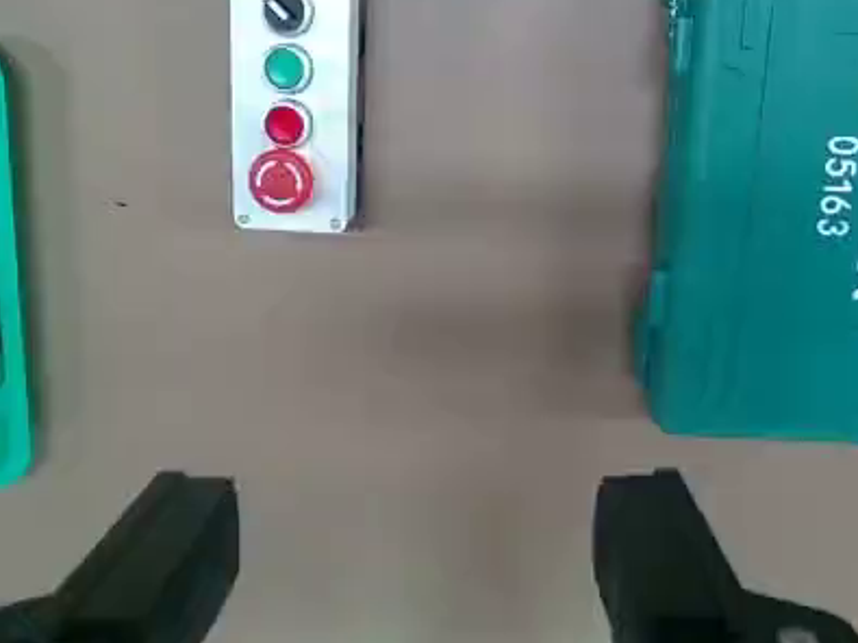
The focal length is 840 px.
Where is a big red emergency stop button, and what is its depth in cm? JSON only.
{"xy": [279, 177], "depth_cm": 49.8}
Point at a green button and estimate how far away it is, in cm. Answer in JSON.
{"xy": [287, 64], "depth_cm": 49.3}
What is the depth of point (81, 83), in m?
0.577
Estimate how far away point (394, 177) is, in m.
0.584
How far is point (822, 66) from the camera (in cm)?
48.7
